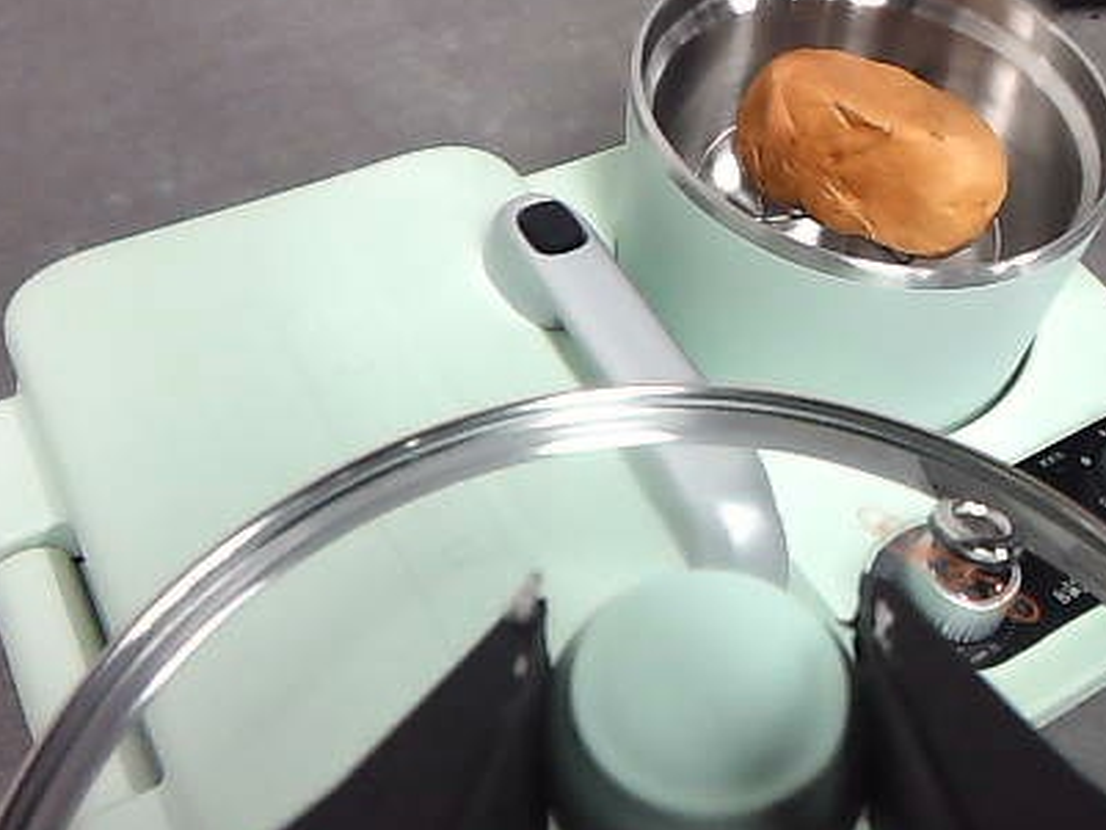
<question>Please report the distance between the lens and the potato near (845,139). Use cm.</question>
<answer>38.7 centimetres.</answer>
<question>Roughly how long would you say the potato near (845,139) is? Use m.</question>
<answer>0.090 metres.</answer>
